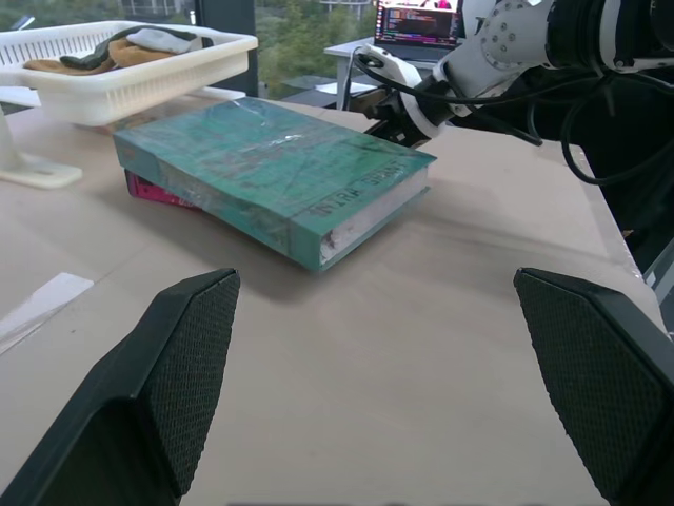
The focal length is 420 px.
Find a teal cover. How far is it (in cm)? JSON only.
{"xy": [284, 174], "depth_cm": 31.8}
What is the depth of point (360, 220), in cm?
29.7
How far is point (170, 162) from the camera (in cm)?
31.9
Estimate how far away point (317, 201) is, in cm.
28.9
